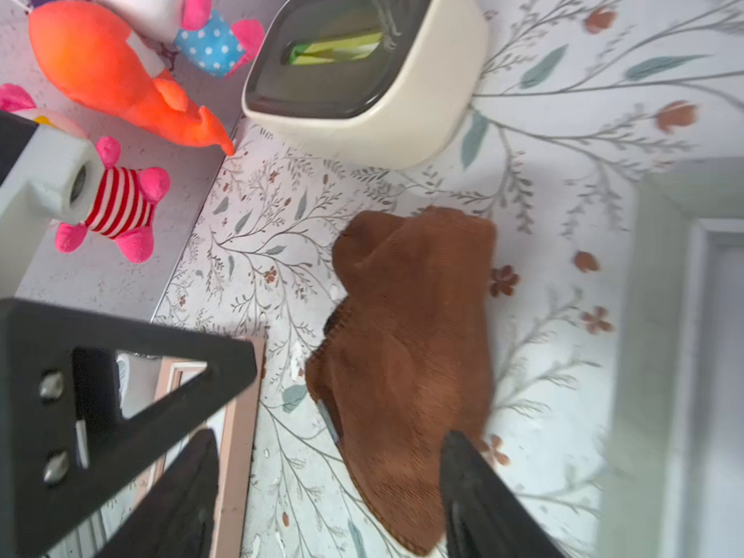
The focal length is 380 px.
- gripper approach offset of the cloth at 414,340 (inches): 3.4
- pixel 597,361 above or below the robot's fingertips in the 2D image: above
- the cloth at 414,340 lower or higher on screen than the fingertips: higher
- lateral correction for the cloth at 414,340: right
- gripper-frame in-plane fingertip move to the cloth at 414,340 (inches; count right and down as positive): [1.6, 1.6]
